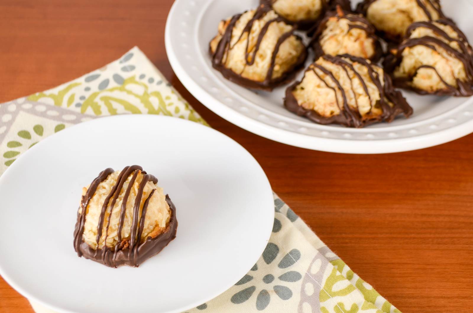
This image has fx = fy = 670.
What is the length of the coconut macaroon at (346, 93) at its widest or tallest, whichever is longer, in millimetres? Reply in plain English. Tip to tip, the coconut macaroon at (346, 93) measures about 55 millimetres.
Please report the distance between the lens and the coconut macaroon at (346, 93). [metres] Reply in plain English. Measured from the camera, the coconut macaroon at (346, 93) is 0.311 metres away.
